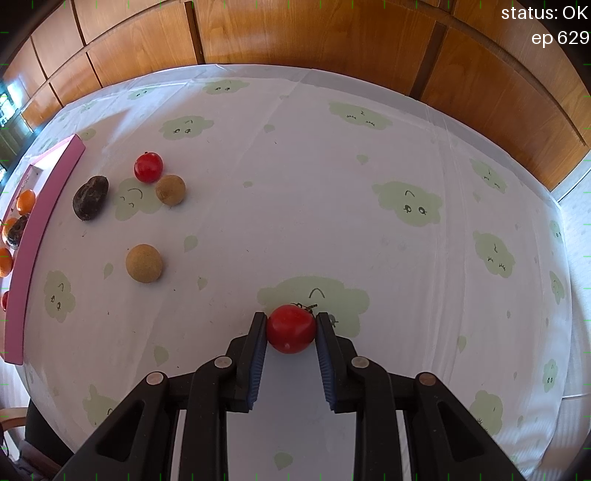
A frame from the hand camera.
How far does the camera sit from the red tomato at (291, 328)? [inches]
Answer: 4.3
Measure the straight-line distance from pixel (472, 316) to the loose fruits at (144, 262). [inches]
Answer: 9.3
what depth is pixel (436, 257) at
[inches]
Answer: 5.8
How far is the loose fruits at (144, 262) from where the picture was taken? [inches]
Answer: 4.8
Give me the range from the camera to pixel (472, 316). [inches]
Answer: 5.2
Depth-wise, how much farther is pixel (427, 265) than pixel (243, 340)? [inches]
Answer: 2.0
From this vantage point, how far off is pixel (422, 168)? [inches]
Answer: 7.1
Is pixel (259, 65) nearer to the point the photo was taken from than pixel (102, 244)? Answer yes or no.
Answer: No
